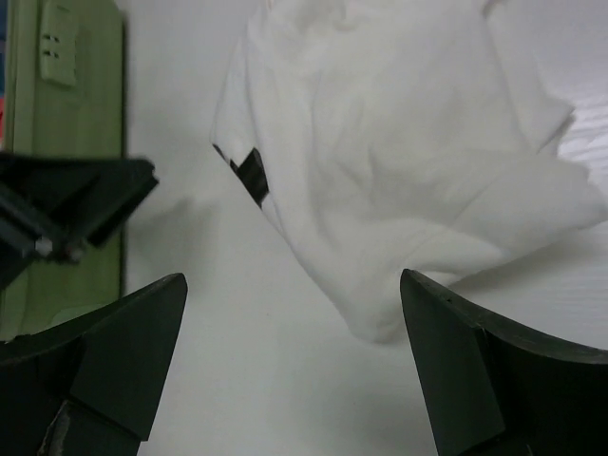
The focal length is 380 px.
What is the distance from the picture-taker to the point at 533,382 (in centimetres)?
6.3

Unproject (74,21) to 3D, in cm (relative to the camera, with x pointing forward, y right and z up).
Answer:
(39.1, -24.4, 22.1)

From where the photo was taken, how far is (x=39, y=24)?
370mm

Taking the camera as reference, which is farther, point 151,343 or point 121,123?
point 121,123

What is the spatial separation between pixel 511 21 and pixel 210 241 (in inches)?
10.87

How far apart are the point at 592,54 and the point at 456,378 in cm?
18.1

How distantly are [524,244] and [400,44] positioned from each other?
13.2 centimetres

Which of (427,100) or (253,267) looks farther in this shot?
(253,267)

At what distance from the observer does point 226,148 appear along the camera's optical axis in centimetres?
29.4

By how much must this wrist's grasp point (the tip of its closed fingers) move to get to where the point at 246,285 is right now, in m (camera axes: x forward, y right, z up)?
(0.166, -0.044, -0.026)

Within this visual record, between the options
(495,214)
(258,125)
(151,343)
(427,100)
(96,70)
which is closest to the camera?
(151,343)

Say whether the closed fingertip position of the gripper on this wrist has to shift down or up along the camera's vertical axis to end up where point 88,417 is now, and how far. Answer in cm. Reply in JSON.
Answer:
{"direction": "down", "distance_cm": 2.3}

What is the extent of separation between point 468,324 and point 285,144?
18.4cm

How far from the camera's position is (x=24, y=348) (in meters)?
0.076

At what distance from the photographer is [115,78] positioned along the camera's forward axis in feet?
1.430

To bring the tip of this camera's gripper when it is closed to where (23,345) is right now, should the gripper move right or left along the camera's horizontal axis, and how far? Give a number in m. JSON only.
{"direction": "left", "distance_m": 0.055}

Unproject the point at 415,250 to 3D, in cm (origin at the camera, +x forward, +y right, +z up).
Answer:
(18.9, 5.5, -1.0)

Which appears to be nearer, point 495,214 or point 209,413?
point 495,214

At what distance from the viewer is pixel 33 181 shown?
0.800 ft

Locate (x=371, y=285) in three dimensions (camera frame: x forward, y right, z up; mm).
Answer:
(207, 36, -30)

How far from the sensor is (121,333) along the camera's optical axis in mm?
97

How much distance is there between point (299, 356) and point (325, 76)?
0.641 feet

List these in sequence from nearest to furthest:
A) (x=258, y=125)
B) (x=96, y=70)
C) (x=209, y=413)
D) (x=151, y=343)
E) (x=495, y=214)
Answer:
(x=151, y=343), (x=495, y=214), (x=258, y=125), (x=209, y=413), (x=96, y=70)

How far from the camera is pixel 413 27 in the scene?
0.212 metres

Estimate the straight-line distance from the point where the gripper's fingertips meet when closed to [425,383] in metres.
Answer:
0.060

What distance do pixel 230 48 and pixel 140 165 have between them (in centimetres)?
15.0

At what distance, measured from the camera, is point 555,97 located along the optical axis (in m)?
0.189
